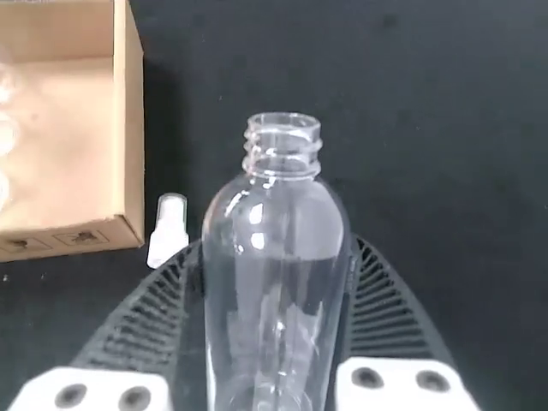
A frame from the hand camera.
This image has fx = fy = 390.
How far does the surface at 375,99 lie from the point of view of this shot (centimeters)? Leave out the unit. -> 28.9
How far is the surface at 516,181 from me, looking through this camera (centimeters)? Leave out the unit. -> 26.5
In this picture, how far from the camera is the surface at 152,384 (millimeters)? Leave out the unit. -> 89
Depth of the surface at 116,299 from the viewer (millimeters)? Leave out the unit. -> 228
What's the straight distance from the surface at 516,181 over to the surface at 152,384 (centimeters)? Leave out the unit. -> 26.8
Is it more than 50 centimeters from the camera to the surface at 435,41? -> No.
